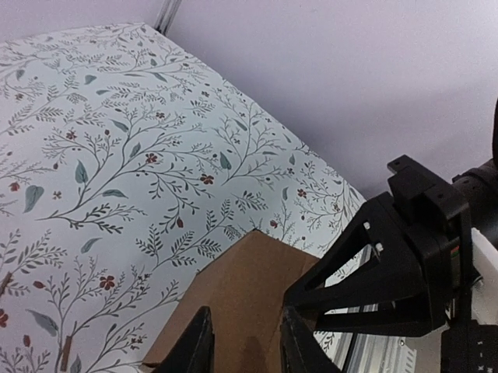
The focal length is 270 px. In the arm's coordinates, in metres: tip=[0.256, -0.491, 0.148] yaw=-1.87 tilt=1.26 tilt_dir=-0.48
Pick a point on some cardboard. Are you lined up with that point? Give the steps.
Cardboard: pixel (243, 287)
Spot straight below the gripper: (162, 352)
Gap right in the image ≈ 0.020 m
Gap up in the image ≈ 0.032 m
Image right, in the arm's axes = (cos(yaw), sin(yaw)) = (cos(-1.87), sin(-1.87)) = (-0.295, -0.956)
Image up, in the arm's axes = (-sin(yaw), cos(yaw)) = (0.956, -0.295)
Move = gap right · image right + gap up · image up = 0.020 · (-0.295, -0.956) + 0.032 · (0.956, -0.295) = (0.025, -0.029) m
New position = tip + move = (0.256, -0.491) + (0.025, -0.029) = (0.281, -0.520) m
Distance to move = √(0.025² + (-0.029)²) = 0.038 m
Lined up (within 0.02 m)? 0.038 ≥ 0.02, so no
